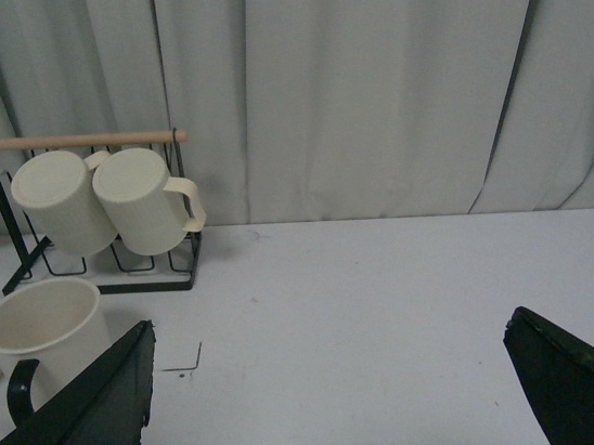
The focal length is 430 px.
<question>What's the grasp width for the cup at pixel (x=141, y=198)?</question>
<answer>85 mm.</answer>
